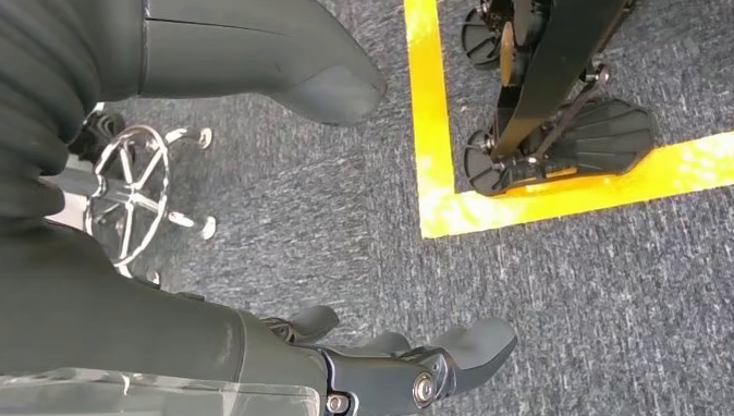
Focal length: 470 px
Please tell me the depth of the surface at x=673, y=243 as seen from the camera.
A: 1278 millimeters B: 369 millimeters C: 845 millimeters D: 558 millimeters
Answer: D
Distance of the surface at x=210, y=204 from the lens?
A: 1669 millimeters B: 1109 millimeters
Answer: B
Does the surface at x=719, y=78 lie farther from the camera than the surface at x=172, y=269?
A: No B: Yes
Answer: A
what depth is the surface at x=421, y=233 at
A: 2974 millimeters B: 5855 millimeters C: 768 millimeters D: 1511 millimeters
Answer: C
